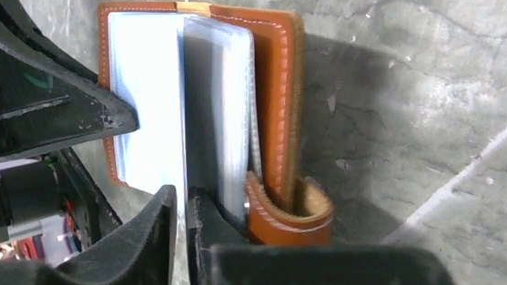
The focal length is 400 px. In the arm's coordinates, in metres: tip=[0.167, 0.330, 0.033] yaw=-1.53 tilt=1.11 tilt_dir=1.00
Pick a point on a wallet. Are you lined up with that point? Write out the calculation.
Wallet: pixel (288, 203)
Where the gripper would land if it went straight down: (238, 182)
Gap right in the image ~ 0.048 m
Gap up in the image ~ 0.016 m (measured in the arm's xy plane; from this camera angle, the point appears below the landing spot)
Image right, in the arm's axes = (cos(yaw), sin(yaw)) = (cos(-1.53), sin(-1.53)) = (0.041, -0.999)
Image up, in the arm's axes = (-sin(yaw), cos(yaw)) = (0.999, 0.041)
Move = gap right * image right + gap up * image up = 0.048 * (0.041, -0.999) + 0.016 * (0.999, 0.041) = (0.018, -0.047) m
New position = tip + move = (0.167, 0.330) + (0.018, -0.047) = (0.185, 0.283) m
Length of the move = sqrt(0.018**2 + (-0.047)**2) = 0.050 m
Lined up (within 0.02 m)? 0.050 >= 0.02, so no
